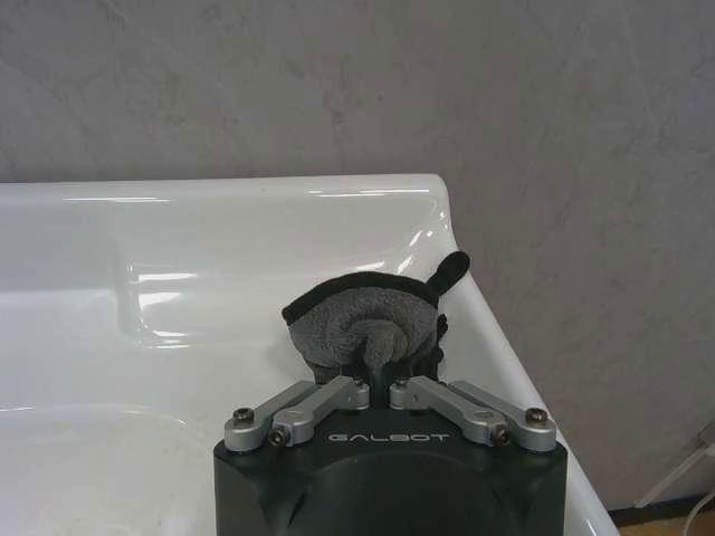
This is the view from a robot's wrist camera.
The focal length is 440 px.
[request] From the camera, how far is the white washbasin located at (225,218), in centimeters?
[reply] 28.0
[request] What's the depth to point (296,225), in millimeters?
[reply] 287
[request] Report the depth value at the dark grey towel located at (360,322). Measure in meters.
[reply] 0.193
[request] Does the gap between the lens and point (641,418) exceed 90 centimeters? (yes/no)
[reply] no
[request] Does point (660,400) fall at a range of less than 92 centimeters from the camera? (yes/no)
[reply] yes
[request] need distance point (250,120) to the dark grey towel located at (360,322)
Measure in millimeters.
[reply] 159
